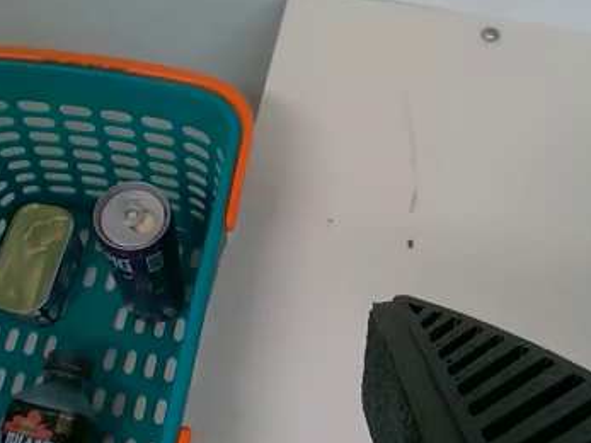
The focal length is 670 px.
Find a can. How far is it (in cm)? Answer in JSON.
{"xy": [133, 215], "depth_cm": 46.8}
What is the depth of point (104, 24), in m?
0.657
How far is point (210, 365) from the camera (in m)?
0.434
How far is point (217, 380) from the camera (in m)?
0.430
